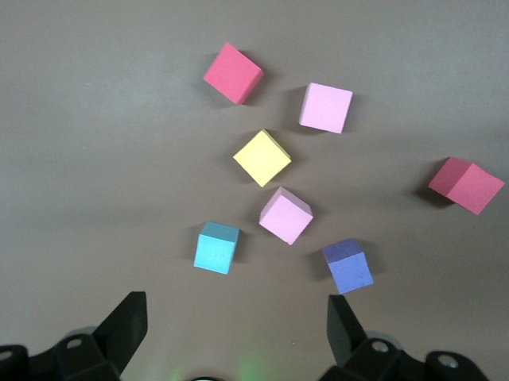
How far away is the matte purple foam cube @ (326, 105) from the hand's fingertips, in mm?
It's 346 millimeters.
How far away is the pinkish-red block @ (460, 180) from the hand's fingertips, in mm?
It's 433 millimeters.
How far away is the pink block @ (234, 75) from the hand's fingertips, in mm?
It's 356 millimeters.
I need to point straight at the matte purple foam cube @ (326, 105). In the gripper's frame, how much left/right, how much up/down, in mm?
You'd move 108 millimeters right and 163 millimeters up.
